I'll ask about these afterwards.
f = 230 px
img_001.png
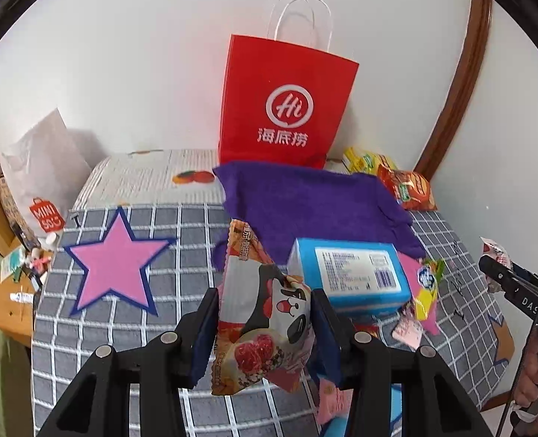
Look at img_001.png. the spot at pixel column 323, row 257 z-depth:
26cm
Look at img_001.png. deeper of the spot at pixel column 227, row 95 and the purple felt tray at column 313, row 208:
the purple felt tray at column 313, row 208
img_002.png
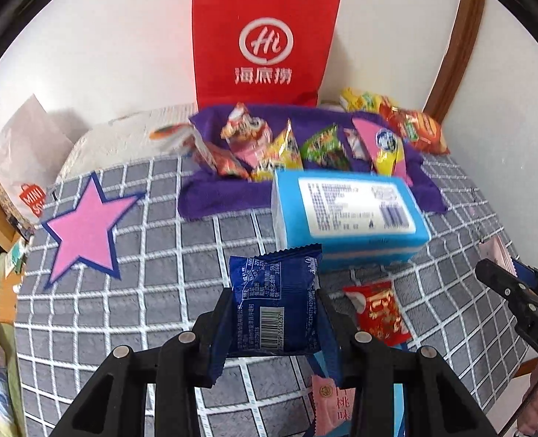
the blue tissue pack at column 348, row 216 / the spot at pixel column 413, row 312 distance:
13cm
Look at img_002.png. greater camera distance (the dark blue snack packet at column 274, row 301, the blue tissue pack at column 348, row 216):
the blue tissue pack
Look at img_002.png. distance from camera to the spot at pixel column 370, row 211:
19cm
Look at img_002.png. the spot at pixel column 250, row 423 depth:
12cm
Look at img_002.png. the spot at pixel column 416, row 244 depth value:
19cm
